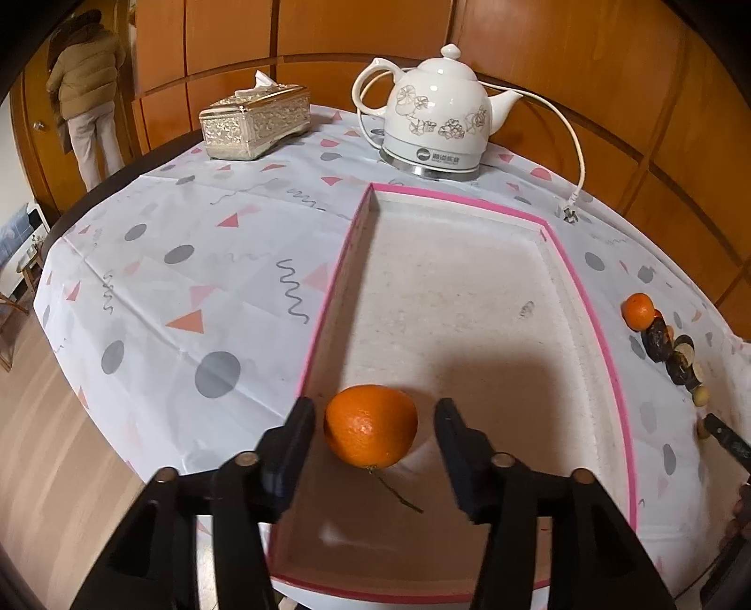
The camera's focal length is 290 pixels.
The orange at (369, 422) is how far from the camera, in inches?
about 4.2in
width of the orange at (369, 422), in inches?
about 1.5in
Is the white kettle at (441, 117) farther from the camera than the pink-rimmed tray at (463, 299), or is it the other way around?
the white kettle
